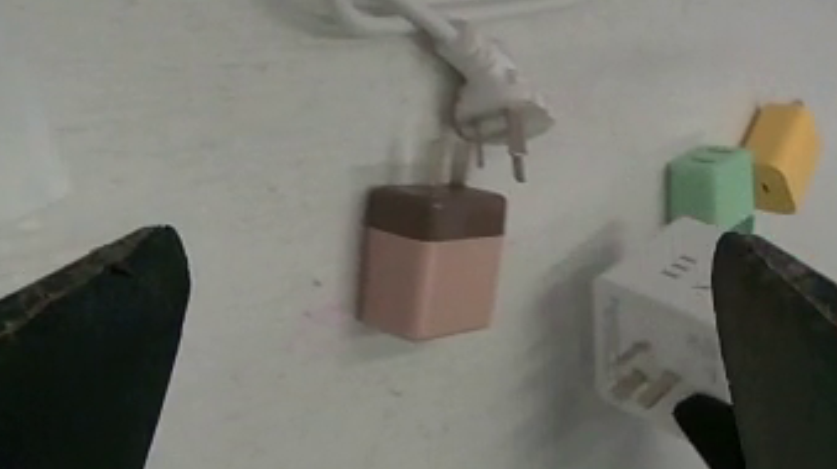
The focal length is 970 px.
> Does hugging the right side of the frame give less or more clearance from the yellow plug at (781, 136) than hugging the left side?
less
> From the camera's view, does the yellow plug add to the count of things on the gripper's left side?
no
